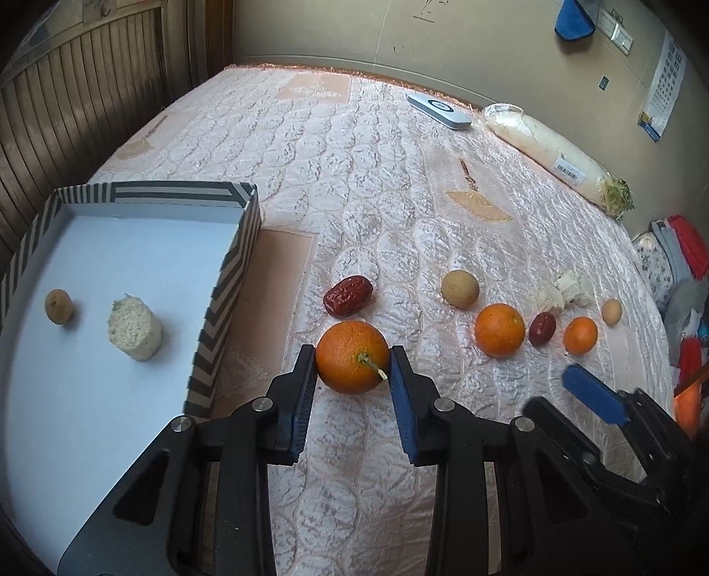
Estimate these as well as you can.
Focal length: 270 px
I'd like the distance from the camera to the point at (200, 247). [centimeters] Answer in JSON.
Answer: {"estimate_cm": 16.0}
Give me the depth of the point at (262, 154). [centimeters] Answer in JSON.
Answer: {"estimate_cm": 22.3}
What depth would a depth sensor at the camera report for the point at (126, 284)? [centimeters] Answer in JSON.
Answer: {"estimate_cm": 13.7}
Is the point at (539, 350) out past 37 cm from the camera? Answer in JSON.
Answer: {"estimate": false}
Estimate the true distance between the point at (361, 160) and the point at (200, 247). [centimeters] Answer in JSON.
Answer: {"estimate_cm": 16.3}
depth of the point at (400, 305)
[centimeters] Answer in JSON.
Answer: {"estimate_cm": 16.5}
